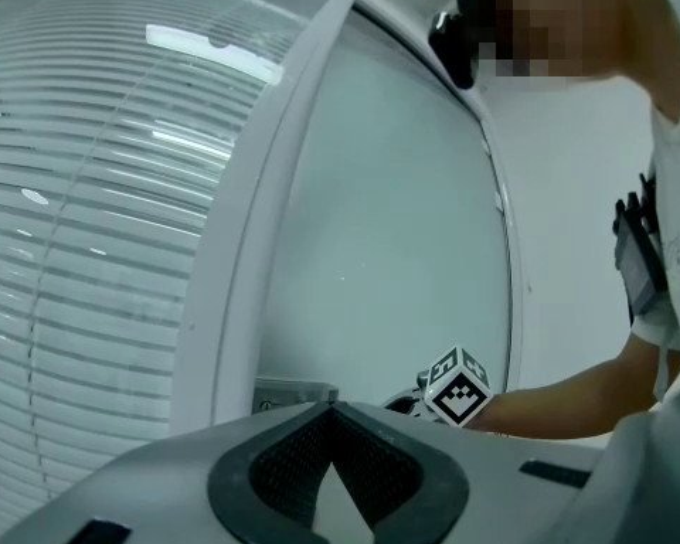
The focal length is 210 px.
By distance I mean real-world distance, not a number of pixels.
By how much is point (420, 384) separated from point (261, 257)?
289 millimetres

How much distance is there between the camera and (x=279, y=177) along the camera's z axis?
9.34 inches

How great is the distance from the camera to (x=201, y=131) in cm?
19.9

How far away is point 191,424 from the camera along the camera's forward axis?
14.0cm

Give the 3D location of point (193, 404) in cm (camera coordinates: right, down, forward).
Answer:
(-13.4, 11.9, 14.7)

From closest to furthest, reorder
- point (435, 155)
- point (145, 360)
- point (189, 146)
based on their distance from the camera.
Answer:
point (145, 360) → point (189, 146) → point (435, 155)

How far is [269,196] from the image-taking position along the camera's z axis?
22.7cm

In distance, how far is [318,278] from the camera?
0.283 meters

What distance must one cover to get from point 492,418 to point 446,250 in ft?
1.207

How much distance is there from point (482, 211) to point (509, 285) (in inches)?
12.58

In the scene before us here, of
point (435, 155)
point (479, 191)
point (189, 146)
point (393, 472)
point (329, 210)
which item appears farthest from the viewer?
point (479, 191)

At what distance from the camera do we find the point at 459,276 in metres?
0.507

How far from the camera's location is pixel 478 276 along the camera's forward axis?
578mm

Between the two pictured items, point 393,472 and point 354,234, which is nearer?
point 393,472

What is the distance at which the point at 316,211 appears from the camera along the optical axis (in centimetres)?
30.1

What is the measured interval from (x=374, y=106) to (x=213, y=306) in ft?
1.738

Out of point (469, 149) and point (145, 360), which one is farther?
point (469, 149)

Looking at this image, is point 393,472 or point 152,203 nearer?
point 393,472

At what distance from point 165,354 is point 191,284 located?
0.071m

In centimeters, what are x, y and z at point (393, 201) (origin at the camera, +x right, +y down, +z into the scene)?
(10.1, -13.4, 40.1)

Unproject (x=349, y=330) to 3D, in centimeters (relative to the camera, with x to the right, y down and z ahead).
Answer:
(1.4, 8.4, 29.8)

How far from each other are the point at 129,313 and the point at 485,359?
2.583 ft

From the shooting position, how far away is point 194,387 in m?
0.152
